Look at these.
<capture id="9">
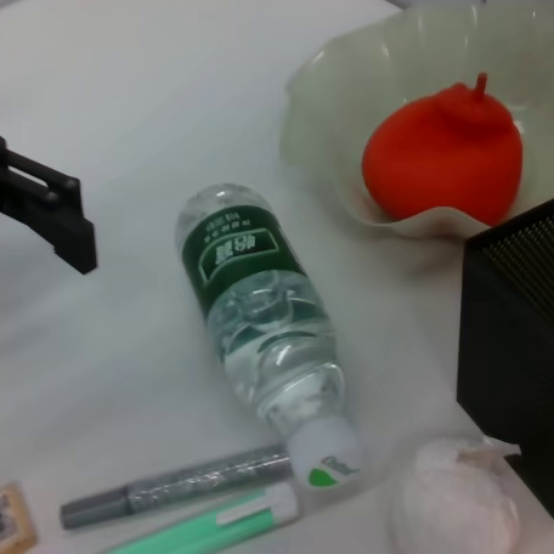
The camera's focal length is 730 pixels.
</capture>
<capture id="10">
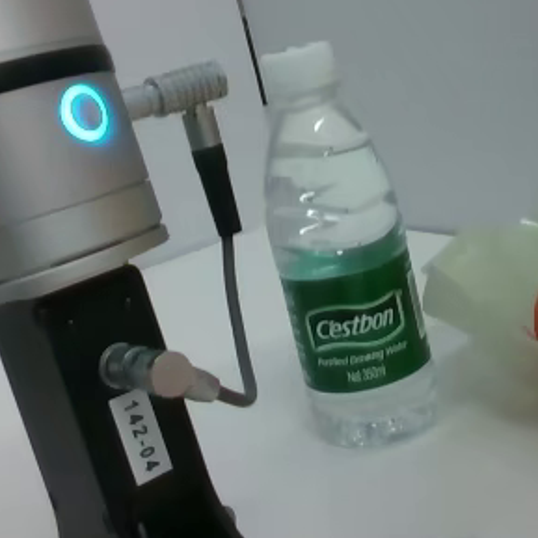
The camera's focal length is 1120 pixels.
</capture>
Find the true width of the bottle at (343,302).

For the bottle at (343,302), the width is 5.9 cm.

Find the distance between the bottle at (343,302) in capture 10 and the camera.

From where the picture was taken, the bottle at (343,302) in capture 10 is about 48.4 cm away.

